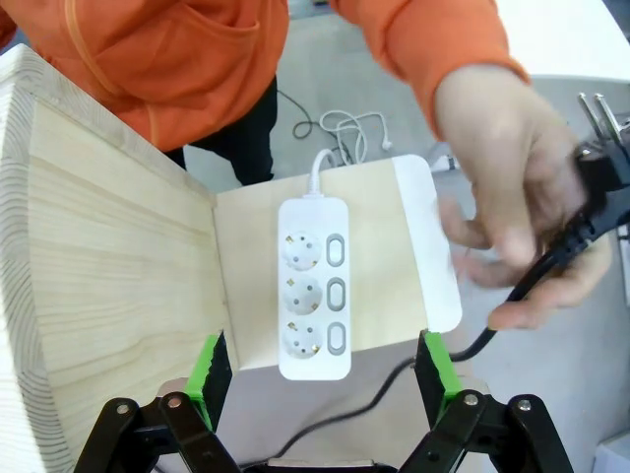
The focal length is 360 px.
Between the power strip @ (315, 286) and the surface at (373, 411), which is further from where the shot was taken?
the surface at (373, 411)
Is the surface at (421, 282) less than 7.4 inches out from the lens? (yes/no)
no
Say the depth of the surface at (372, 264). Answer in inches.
14.8 inches
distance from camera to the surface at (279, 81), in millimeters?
1471 millimeters
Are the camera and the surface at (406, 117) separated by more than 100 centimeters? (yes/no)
yes
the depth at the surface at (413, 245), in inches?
14.7 inches
